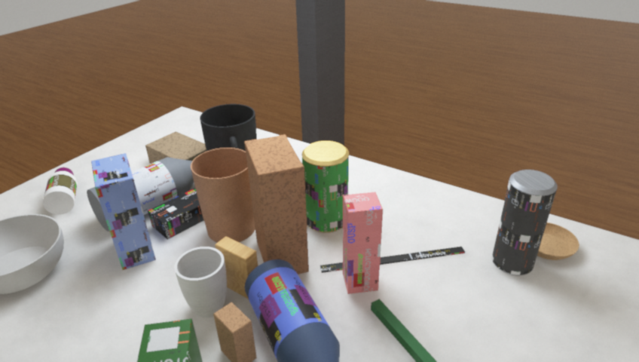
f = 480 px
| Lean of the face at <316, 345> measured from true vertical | 61° |
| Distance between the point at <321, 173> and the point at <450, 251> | 8 inches |
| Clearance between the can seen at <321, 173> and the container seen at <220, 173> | 3 inches |
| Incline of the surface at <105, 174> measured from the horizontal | 0° |
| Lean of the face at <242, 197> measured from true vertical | 2° |
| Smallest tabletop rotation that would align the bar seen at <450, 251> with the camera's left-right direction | 10° |
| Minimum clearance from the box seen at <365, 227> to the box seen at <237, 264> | 4 inches |
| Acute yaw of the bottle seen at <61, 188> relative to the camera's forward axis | 18° |
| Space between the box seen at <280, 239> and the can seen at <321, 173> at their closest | 1 inch |
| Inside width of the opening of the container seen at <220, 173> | 3 inches |
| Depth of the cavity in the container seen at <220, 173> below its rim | 4 inches |
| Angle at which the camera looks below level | 33° |
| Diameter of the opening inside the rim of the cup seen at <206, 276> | 2 inches |
